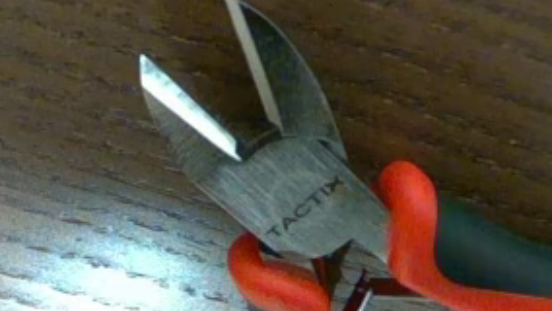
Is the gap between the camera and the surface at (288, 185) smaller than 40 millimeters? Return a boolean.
false

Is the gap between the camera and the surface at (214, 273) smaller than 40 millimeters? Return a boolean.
false

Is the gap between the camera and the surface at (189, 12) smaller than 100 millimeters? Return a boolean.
true

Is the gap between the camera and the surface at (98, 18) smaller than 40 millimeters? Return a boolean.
false

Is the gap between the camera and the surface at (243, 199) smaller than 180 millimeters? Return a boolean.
true

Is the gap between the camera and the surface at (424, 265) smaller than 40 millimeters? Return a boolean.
false

